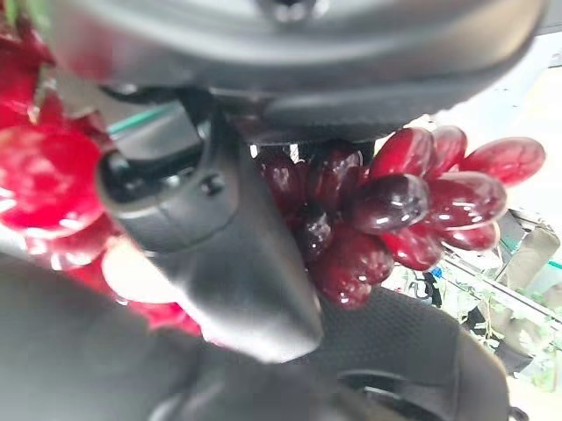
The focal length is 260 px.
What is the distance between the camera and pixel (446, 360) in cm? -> 10.9 centimeters
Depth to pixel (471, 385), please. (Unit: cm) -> 10.2 centimeters
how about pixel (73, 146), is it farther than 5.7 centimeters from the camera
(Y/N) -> Y
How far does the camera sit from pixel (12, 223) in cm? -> 6.9 centimeters
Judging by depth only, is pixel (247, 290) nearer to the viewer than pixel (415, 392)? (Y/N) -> Y
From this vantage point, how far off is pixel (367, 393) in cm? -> 10.3 centimeters
